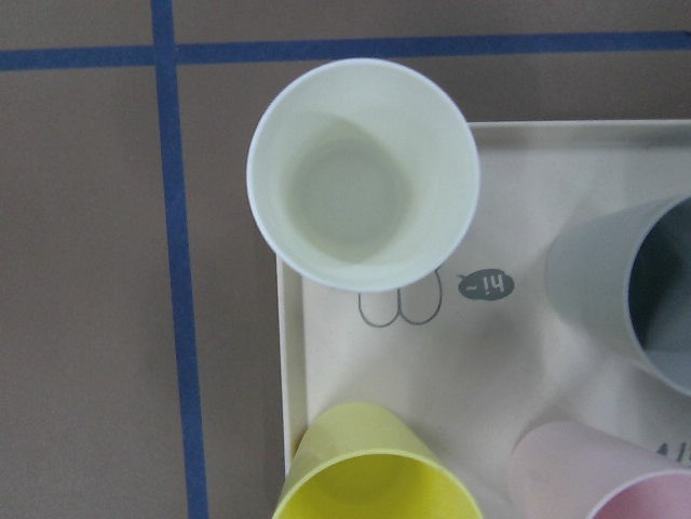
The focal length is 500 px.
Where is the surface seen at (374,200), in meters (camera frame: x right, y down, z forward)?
(0.014, -0.030, 0.243)

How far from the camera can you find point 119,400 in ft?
0.80

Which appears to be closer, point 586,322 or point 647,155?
point 586,322

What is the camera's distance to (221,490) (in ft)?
0.81

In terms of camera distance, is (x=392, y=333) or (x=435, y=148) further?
(x=392, y=333)

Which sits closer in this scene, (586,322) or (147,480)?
(586,322)

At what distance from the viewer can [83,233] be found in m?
0.24

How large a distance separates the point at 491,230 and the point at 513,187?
0.02m

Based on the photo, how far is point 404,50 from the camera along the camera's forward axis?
0.807ft

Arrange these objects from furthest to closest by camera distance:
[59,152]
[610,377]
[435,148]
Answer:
[610,377], [59,152], [435,148]

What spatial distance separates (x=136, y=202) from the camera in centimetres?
24.0

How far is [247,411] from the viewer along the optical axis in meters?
0.25

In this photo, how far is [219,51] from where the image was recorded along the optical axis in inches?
9.45

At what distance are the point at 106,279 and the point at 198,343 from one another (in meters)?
0.05

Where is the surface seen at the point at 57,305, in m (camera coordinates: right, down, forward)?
(-0.138, 0.021, 0.239)

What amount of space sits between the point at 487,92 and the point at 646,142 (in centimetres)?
8.4

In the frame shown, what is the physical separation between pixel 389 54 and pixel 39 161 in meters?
0.17

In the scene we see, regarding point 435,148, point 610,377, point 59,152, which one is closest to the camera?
point 435,148

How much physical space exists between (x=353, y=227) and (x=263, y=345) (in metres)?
0.07

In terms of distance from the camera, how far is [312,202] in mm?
240

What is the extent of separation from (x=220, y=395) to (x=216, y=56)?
0.16 metres

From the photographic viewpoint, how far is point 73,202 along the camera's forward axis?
0.781ft

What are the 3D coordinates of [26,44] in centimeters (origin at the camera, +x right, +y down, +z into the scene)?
(-15.0, -10.2, 23.4)
